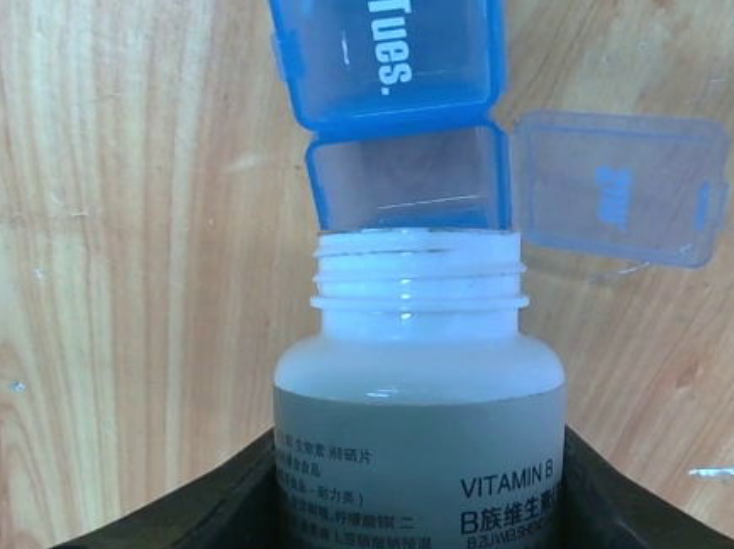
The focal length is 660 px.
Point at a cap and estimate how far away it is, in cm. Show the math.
Pixel: (626, 187)
Endpoints: (306, 164), (726, 196)
Size in pixels = √((726 − 306)² + (196 − 164)²) = 421 px
Actual size ≈ 7.8 cm
Depth = focal length × actual size ÷ size in pixels = 660 × 7.8 ÷ 421 = 12.2 cm
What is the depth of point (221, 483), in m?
0.105
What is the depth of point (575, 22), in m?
0.137
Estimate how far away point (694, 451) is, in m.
0.213
